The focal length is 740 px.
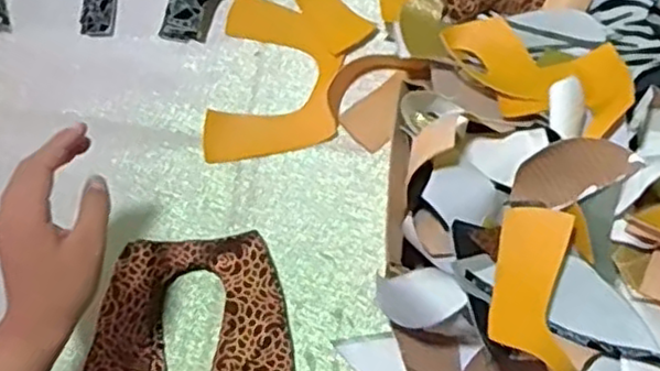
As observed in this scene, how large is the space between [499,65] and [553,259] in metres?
0.191

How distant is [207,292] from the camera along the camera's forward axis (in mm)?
656

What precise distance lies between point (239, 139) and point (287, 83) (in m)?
0.074

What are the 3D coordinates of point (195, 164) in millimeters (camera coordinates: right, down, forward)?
(-125, -19, 692)

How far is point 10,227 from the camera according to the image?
0.479m

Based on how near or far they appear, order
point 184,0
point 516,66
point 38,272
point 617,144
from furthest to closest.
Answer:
point 184,0 → point 516,66 → point 617,144 → point 38,272

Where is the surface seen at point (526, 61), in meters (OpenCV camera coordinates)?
(0.167, -0.106, 0.627)

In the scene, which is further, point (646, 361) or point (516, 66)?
point (516, 66)

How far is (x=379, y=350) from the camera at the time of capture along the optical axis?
0.631 metres

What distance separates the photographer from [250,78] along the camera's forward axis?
721mm

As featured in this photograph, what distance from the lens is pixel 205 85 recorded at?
0.718 m

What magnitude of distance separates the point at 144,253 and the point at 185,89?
168 millimetres

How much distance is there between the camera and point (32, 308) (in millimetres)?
474

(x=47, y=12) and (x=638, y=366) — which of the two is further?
(x=47, y=12)

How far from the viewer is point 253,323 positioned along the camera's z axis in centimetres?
62.8

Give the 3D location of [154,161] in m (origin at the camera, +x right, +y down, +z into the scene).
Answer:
(-0.163, -0.022, 0.692)

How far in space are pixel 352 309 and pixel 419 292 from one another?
11.9 cm

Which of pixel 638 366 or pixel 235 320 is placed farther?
pixel 235 320

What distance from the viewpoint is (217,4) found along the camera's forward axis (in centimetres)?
73.5

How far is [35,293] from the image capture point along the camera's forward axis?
1.555 feet

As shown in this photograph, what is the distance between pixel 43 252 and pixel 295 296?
0.800ft

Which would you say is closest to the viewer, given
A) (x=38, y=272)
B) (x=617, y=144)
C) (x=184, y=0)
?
(x=38, y=272)

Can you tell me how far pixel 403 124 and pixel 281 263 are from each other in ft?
0.581
